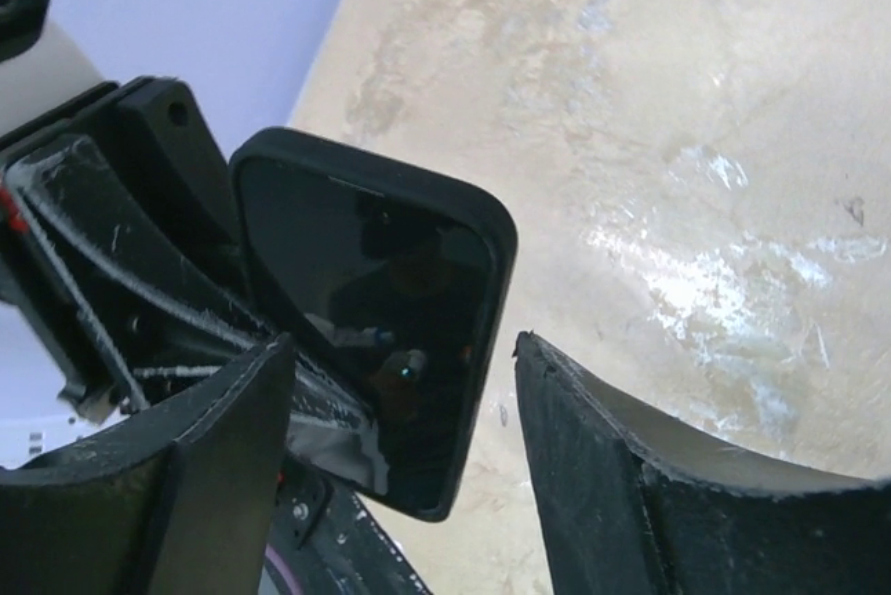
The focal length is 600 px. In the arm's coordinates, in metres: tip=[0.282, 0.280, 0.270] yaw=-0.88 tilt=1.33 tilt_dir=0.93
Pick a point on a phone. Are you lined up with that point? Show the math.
Phone: at (368, 305)
Spot straight below the gripper: (449, 390)
Gap right in the image: about -0.005 m
Gap up in the image: about 0.019 m
Image right, in the arm's axes = (cos(yaw), sin(yaw)) = (cos(-0.88), sin(-0.88)) = (0.637, -0.771)
Image up, in the arm's axes = (-sin(yaw), cos(yaw)) = (0.771, 0.637)
Move = gap right * image right + gap up * image up = -0.005 * (0.637, -0.771) + 0.019 * (0.771, 0.637) = (0.011, 0.016) m
Target = tip + move = (0.282, 0.280) + (0.011, 0.016) = (0.293, 0.296) m
Length of the move = sqrt(0.011^2 + 0.016^2) = 0.019 m
Lined up (within 0.02 m)? 0.019 < 0.02, so yes
